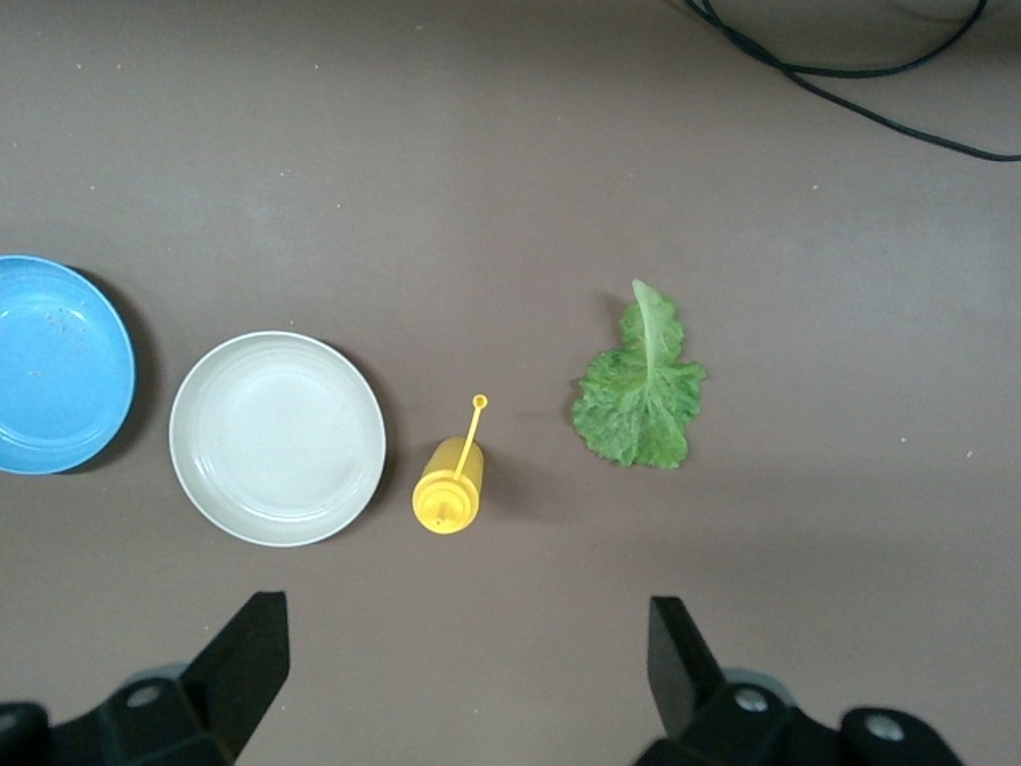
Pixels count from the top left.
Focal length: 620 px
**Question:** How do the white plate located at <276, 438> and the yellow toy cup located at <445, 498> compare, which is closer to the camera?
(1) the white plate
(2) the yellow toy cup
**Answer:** (2) the yellow toy cup

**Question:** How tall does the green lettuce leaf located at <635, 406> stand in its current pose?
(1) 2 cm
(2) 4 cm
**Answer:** (2) 4 cm

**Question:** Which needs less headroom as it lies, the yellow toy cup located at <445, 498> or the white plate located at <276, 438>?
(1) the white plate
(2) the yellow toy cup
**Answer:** (1) the white plate

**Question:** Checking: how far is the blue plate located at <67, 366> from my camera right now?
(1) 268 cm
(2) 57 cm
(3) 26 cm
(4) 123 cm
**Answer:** (2) 57 cm

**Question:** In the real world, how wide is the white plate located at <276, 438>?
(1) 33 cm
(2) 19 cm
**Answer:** (2) 19 cm

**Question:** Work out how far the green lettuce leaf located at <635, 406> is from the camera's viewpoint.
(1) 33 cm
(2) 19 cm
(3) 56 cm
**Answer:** (3) 56 cm

